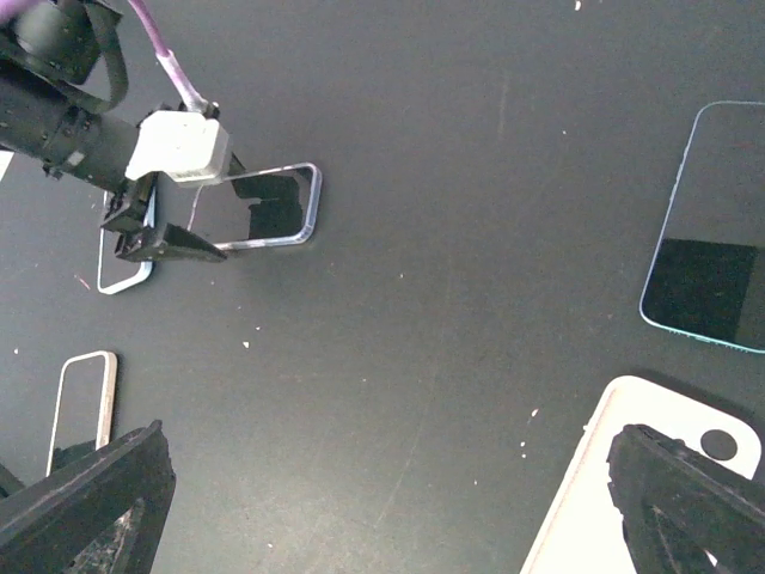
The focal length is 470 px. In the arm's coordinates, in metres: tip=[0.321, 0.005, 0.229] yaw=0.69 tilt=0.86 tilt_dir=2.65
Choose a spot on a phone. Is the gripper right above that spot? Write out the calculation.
Phone: pixel (705, 286)
Spot straight below the gripper: (533, 447)
Offset right in the picture ≈ 0.105 m
Offset up in the picture ≈ 0.088 m
Picture right, in the arm's axes = (cos(yaw), sin(yaw)) = (cos(0.69), sin(0.69)) = (0.771, 0.637)
Picture up, in the arm's axes = (-sin(yaw), cos(yaw)) = (-0.637, 0.771)
Move = offset right · picture right + offset up · picture up = 0.105 · (0.771, 0.637) + 0.088 · (-0.637, 0.771) = (0.025, 0.135) m
Target = tip + move = (0.321, 0.005) + (0.025, 0.135) = (0.346, 0.140) m
Distance to move = √(0.025² + 0.135²) = 0.137 m
Lined up (within 0.02 m)? 0.137 ≥ 0.02, so no
